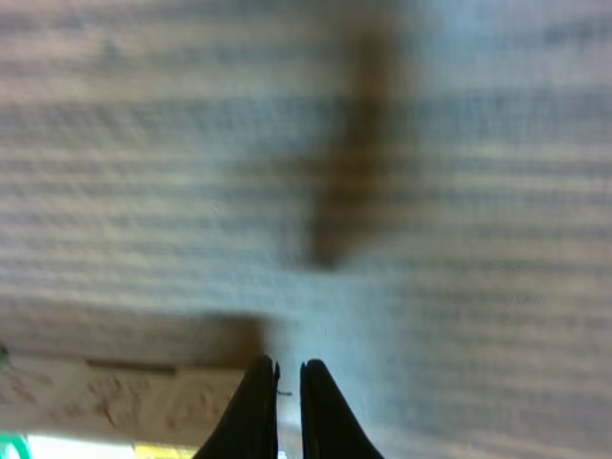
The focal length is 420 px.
<question>Does point [404, 352] fall at a range of less than 7.4 in from the camera?</question>
<answer>yes</answer>
<question>More than 3 in between the camera and point [240, 23]?</question>
<answer>yes</answer>
<question>I need the actual distance from point [492, 112] to point [240, 23], not the on-screen one.</question>
<answer>about 2.4 in</answer>
<question>distance from camera to point [403, 389]?</question>
<answer>about 5.0 in</answer>
